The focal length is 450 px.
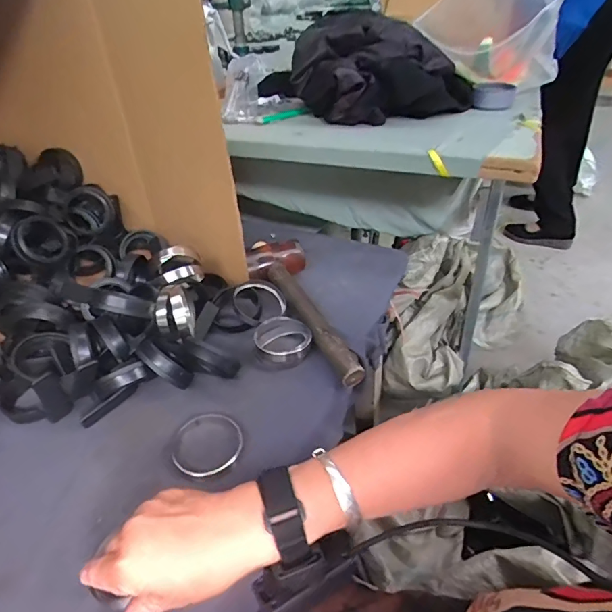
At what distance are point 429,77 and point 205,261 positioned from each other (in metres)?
0.42

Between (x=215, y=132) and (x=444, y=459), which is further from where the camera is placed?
(x=215, y=132)

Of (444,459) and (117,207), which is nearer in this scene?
(444,459)

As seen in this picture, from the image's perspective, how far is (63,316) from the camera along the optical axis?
519 millimetres

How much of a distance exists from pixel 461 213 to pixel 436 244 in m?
0.97

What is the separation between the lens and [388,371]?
2.958 ft

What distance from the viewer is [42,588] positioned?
36.6 centimetres

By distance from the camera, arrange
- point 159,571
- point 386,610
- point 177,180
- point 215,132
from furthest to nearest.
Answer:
point 177,180
point 215,132
point 386,610
point 159,571

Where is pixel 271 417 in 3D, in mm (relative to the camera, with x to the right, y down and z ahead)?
(-39, 124, 498)

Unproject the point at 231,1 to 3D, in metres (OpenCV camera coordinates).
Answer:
(-0.192, -0.781, 1.142)

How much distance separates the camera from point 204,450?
46.0cm

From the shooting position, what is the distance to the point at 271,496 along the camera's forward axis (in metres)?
0.31

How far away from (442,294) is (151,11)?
2.207 ft

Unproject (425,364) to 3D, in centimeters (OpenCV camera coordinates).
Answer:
(23.7, 11.6, 88.0)

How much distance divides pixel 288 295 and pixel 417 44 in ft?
1.36

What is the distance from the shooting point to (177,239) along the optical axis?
70.7 centimetres

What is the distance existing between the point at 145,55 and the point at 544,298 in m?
1.32

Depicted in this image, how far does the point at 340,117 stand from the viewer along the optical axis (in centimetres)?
67.3

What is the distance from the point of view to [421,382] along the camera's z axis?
87.1 centimetres

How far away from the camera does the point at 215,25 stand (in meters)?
0.81

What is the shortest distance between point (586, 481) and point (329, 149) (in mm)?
491

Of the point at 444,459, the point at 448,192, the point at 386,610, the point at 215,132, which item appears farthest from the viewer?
the point at 448,192

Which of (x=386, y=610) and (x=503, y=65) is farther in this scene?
(x=503, y=65)
